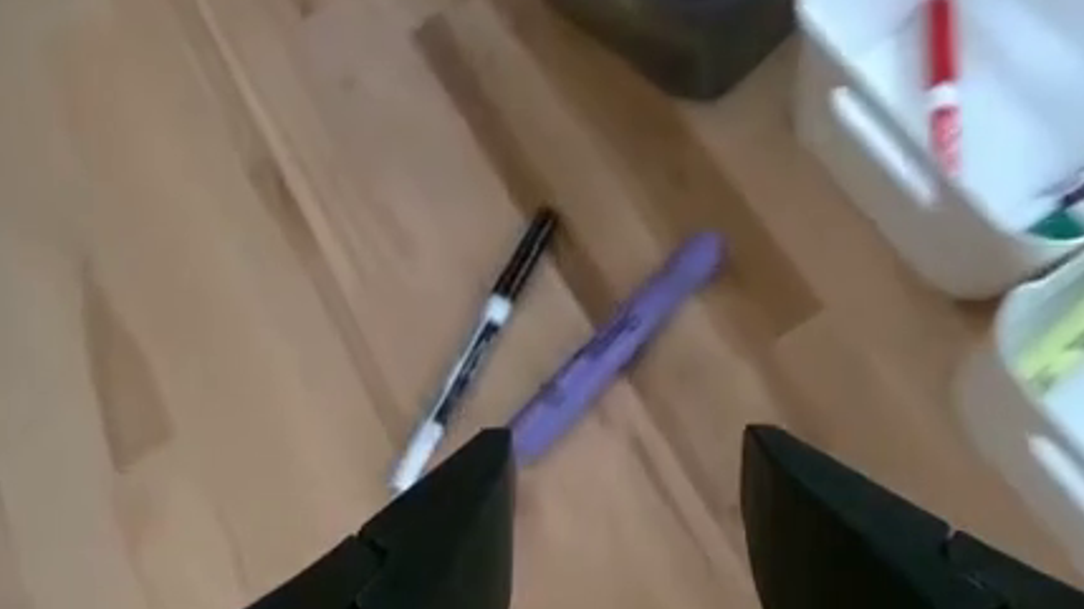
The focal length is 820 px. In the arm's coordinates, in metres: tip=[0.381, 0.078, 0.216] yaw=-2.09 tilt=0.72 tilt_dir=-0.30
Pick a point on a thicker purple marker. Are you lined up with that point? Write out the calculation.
Thicker purple marker: at (597, 365)
Going straight down, the gripper lands at: (695, 559)
Error right in the image ≈ -0.035 m
Error up in the image ≈ 0.076 m
Image right, in the arm's axes = (cos(yaw), sin(yaw)) = (cos(-2.09), sin(-2.09)) = (-0.496, -0.868)
Image up, in the arm's axes = (-sin(yaw), cos(yaw)) = (0.868, -0.496)
Move = error right × image right + error up × image up = -0.035 × (-0.496, -0.868) + 0.076 × (0.868, -0.496) = (0.083, -0.007) m
Target = tip + move = (0.381, 0.078) + (0.083, -0.007) = (0.464, 0.071) m
Length of the move = √(0.083² + (-0.007)²) = 0.083 m
Lined up (within 0.02 m)? 0.083 ≥ 0.02, so no
